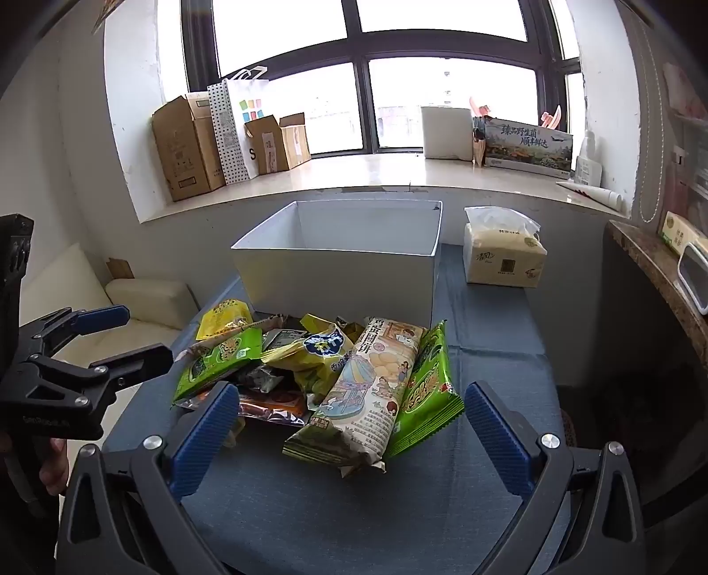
Has the surface at x=250, y=320 got more than 900mm of space between it and the camera? Answer yes or no.
Answer:
No
The surface at x=179, y=408 is how far from the camera? (in millimeters)
Answer:
~294mm
Camera distance of the surface at x=427, y=450? (in millimeters)
Answer:
~230mm
Relative to the camera, is the surface at x=425, y=124 nearer than the surface at x=470, y=511? Answer yes or no.
Answer:
No
In this picture, how far from the camera is the surface at x=370, y=331? (in millimeters)
Answer:
~272mm
Please estimate how far the surface at x=250, y=320 lies from the surface at x=427, y=450. (in millimeters)
Answer:
~297mm
At what distance from the camera does the surface at x=401, y=340 appear? (in millimeters)
Answer:
~269mm
